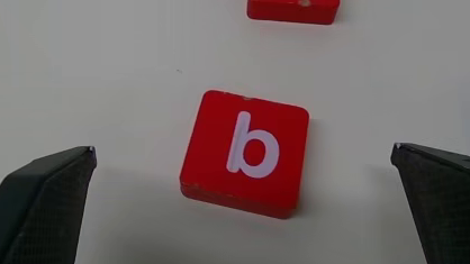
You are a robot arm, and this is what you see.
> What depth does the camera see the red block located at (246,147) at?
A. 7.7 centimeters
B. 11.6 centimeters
B. 11.6 centimeters
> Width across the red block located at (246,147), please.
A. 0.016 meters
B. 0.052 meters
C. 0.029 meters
C. 0.029 meters
